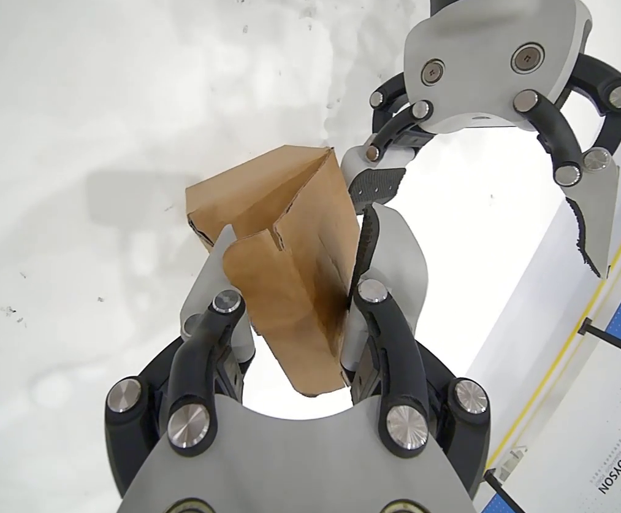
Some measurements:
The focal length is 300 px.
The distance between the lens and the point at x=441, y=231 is 312 mm.
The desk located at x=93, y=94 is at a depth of 167 mm.
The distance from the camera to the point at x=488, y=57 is 115 mm.
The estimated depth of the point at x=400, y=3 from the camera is 212 mm.
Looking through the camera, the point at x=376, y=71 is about 224 mm away.
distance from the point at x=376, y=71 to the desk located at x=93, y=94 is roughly 198 mm
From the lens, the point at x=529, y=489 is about 2321 mm away.
